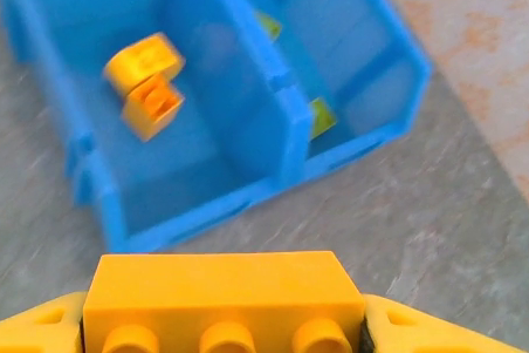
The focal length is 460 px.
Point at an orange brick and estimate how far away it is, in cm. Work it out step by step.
Position in the image: (224, 331)
Edge pixels: (86, 341), (357, 341)
Size in the image = 357 − 86 = 271 px
Actual size ≈ 4.5 cm
Distance = focal length × actual size / size in the image = 460 × 4.5 / 271 = 7.6 cm
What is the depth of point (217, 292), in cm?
7.7
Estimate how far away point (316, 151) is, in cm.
45.7
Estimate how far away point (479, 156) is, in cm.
54.2
